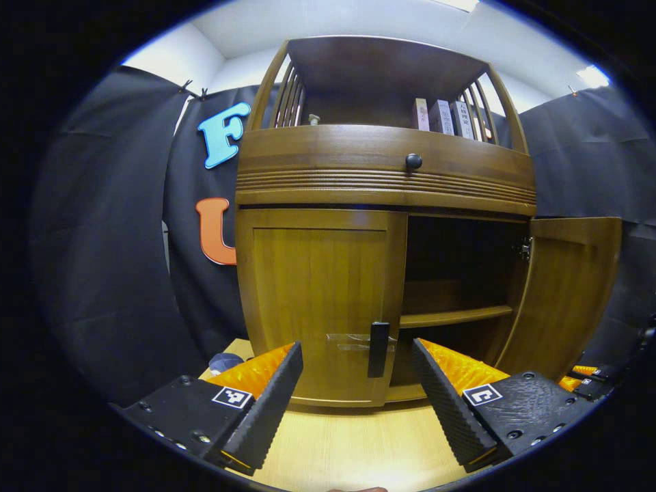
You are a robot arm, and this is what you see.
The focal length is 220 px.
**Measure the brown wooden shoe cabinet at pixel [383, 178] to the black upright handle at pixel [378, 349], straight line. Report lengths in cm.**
approx. 31.6 cm

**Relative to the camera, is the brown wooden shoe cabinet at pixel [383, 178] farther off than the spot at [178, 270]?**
nope

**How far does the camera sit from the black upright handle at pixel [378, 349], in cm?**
approx. 32.9 cm

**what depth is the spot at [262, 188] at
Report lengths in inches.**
approx. 12.0 in

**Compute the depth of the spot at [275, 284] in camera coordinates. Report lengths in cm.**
approx. 33.5 cm

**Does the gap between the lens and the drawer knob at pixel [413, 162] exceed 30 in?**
nope

